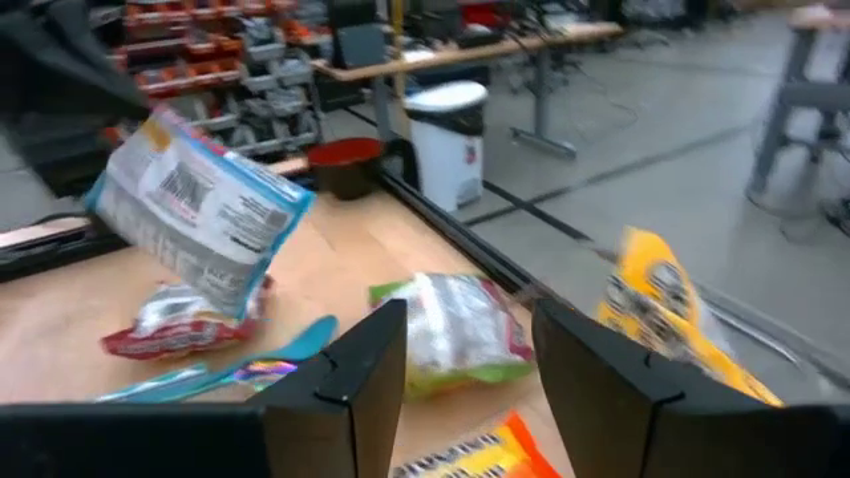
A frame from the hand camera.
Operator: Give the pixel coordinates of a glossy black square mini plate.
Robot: Not in view
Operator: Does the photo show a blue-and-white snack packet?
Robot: Yes
